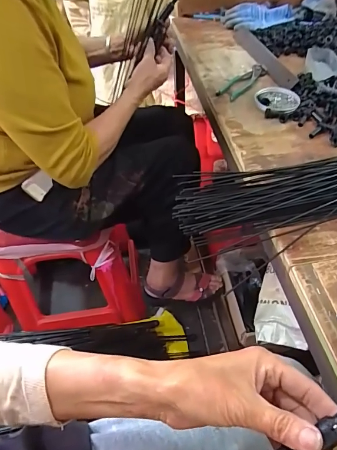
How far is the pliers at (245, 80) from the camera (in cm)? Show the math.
Opposite edges: (217, 96), (261, 65)
Real span parallel to the image plane: about 11.8 cm
Apparent span = sqrt((261 - 217)^2 + (96 - 65)^2) = 54 px
Focal length: about 350 px
Depth = focal length * real span / apparent span = 350 * 11.8 / 54 = 76.5 cm
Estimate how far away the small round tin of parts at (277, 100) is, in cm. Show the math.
Opposite edges: (254, 97), (300, 103)
Real span parallel to the image plane: about 9.5 cm
Apparent span = sqrt((300 - 254)^2 + (103 - 97)^2) = 46 px
Depth = focal length * real span / apparent span = 350 * 9.5 / 46 = 72.3 cm
